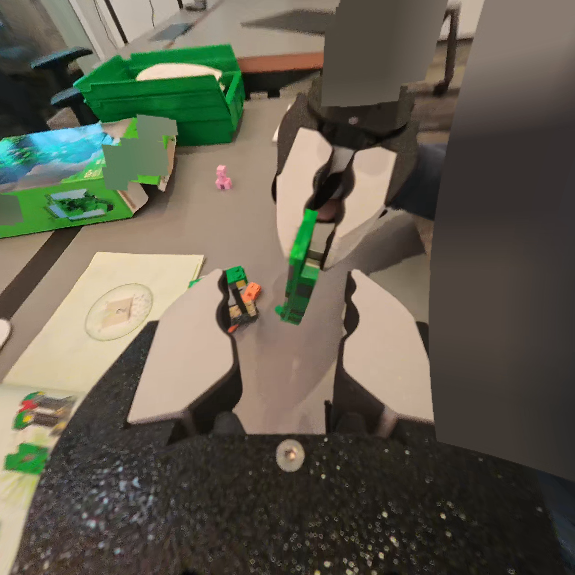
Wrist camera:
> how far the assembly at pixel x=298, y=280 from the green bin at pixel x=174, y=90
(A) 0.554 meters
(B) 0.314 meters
A
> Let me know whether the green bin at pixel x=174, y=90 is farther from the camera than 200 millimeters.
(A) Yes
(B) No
A
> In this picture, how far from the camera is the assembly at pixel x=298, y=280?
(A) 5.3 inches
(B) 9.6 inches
A
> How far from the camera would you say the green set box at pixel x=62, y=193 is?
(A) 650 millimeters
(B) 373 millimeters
B
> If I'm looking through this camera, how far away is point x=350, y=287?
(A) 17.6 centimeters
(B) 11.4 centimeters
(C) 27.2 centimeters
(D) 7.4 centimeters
B
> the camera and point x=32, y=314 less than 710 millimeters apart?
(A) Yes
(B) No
A
